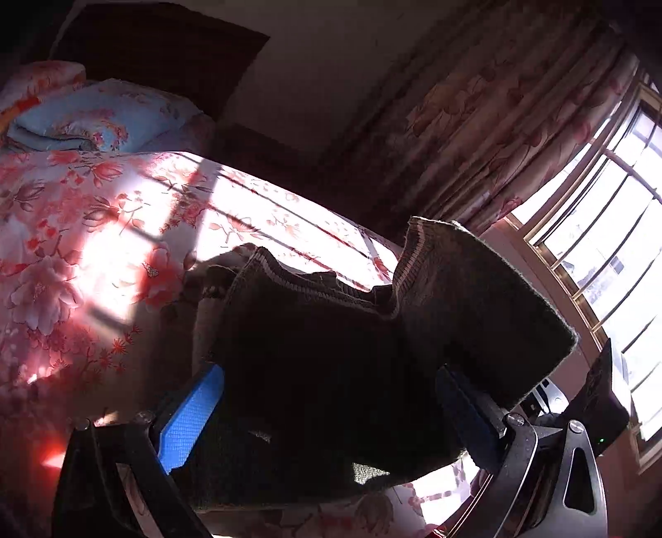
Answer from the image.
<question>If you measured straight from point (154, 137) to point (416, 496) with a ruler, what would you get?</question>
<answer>about 113.0 cm</answer>
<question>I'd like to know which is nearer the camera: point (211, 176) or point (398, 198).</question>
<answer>point (211, 176)</answer>
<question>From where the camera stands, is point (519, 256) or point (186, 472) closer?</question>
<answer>point (186, 472)</answer>
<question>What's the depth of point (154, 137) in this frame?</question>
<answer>about 62.2 cm</answer>
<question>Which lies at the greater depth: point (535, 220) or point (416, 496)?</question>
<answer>point (535, 220)</answer>
